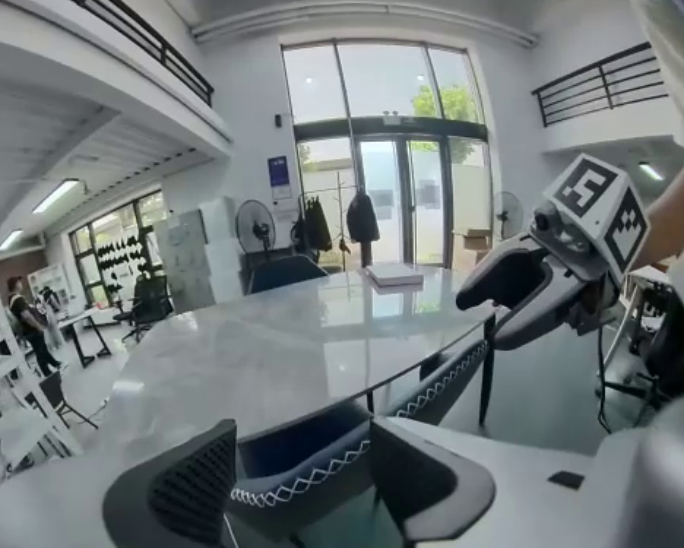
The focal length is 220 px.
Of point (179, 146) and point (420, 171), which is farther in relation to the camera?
point (420, 171)

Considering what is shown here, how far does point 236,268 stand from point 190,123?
83.53 inches

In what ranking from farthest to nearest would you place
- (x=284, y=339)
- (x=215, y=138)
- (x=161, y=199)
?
(x=161, y=199) → (x=215, y=138) → (x=284, y=339)

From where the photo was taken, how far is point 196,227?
3.080 metres

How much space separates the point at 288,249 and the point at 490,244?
12.141ft

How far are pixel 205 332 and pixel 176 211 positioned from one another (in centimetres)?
405.1

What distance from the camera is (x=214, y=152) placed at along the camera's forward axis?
9.701 feet

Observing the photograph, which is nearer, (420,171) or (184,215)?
(184,215)

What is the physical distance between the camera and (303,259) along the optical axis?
1.165m

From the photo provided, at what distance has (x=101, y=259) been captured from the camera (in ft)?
11.093

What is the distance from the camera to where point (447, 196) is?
405.3 centimetres

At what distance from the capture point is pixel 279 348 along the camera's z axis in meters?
0.411

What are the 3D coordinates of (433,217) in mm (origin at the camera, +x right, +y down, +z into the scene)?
(1725, -1093, 4149)

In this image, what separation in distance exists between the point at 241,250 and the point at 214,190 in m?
1.206

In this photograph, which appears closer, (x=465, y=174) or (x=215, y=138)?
(x=215, y=138)

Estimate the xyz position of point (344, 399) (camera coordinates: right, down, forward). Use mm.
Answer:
(7, 167, 267)

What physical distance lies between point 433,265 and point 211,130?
4.406 meters

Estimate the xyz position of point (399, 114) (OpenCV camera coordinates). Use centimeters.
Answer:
(110.6, -288.4, 368.6)

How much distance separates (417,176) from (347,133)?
4.736 ft

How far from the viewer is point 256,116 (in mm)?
3240

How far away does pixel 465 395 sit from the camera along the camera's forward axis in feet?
3.780

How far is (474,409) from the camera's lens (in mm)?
1036

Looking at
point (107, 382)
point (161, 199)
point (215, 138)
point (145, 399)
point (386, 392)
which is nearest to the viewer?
point (145, 399)
